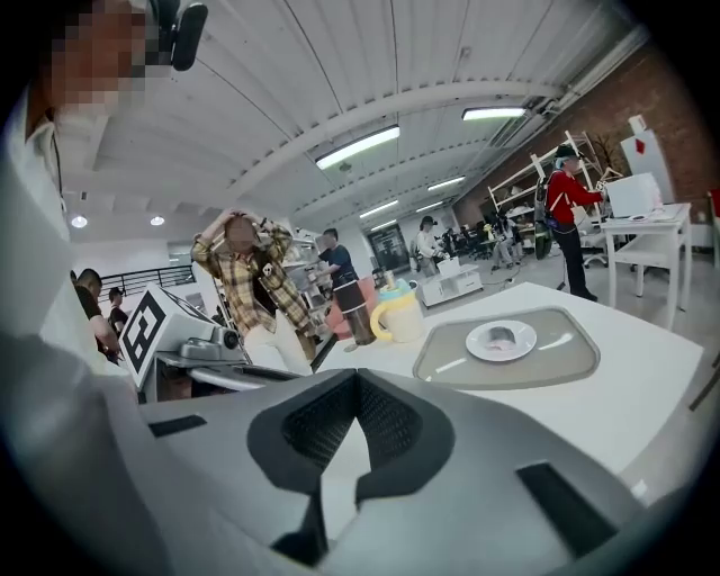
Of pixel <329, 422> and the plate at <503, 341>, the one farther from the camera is the plate at <503, 341>.
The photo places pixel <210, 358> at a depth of 0.12 m.
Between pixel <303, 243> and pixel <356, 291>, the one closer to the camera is pixel <356, 291>.
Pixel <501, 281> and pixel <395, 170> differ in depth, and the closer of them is pixel <501, 281>.
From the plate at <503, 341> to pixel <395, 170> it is 4.13 m.
